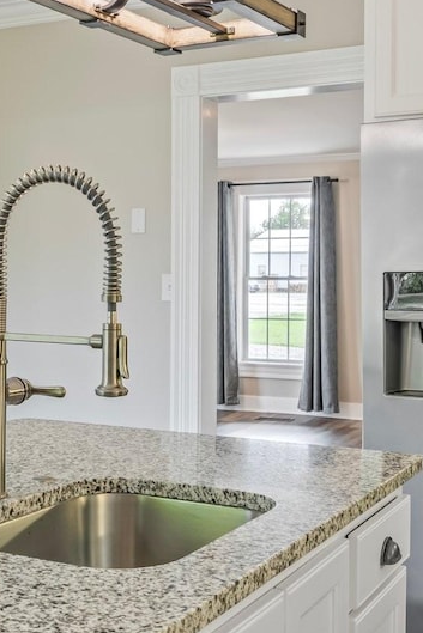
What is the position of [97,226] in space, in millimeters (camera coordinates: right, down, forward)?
(-526, -416, 4361)

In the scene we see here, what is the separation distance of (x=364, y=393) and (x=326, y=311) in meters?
5.96

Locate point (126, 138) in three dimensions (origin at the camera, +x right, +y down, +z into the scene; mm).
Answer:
(-385, -810, 4266)

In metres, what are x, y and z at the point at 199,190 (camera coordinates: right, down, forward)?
(-0.05, -0.54, 4.08)

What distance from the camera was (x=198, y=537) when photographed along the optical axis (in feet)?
5.73

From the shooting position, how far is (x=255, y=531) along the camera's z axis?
56.6 inches

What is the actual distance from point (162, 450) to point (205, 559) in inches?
31.4

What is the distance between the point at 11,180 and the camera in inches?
180

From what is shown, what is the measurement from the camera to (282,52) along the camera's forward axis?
388 cm

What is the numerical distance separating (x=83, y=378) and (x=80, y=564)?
269 cm

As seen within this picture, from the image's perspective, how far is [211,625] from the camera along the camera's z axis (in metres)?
1.18

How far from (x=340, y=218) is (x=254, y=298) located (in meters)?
1.22

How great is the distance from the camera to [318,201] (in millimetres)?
9161

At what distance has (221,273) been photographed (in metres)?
9.41

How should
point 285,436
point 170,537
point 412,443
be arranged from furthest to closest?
point 285,436 > point 412,443 > point 170,537

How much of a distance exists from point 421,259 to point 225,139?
203 inches

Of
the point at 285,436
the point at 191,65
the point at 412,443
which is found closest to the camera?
the point at 412,443

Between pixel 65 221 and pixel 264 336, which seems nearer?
pixel 65 221

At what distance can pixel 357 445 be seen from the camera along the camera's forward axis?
7632mm

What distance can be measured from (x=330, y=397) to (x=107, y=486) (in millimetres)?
7510

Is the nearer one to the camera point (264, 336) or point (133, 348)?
point (133, 348)

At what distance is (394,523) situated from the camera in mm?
1945

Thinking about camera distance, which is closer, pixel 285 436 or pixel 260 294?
pixel 285 436
